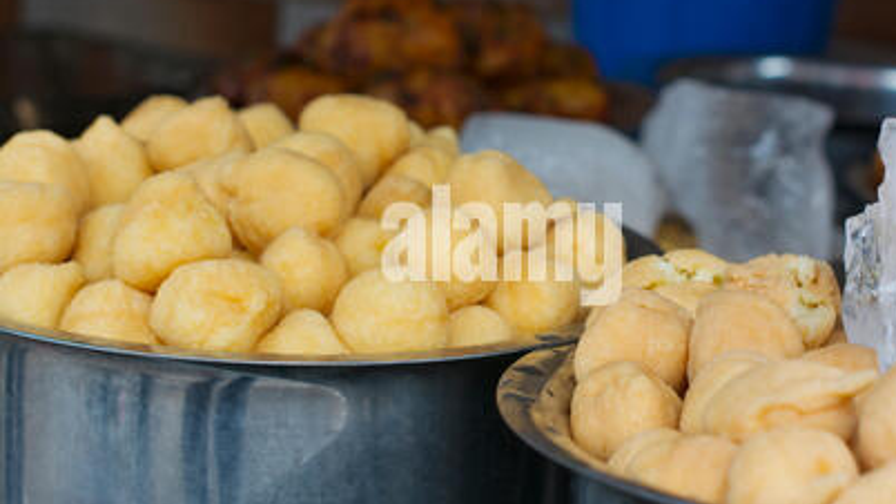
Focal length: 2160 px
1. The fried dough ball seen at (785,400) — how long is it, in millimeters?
73
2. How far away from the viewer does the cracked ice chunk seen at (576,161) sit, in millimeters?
1460
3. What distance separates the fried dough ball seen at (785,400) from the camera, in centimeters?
90.7
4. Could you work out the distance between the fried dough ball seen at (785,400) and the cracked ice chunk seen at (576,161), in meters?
0.572
